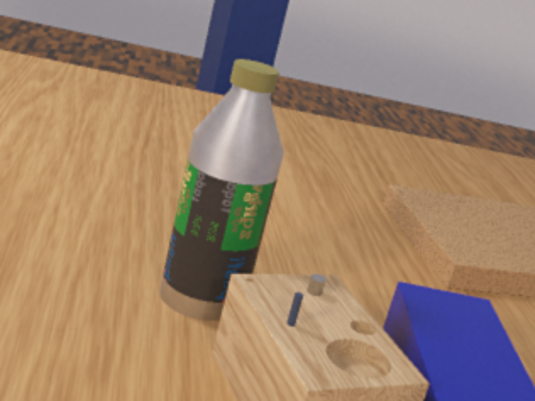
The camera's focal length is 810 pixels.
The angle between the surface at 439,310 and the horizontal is 0°.
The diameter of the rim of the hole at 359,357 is 1.5 inches.
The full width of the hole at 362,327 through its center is 0.6 inches.
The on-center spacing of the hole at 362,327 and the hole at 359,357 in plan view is 1.4 inches.
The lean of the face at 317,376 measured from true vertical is 90°.
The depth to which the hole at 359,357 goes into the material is 0.4 inches.
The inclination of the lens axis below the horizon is 22°.
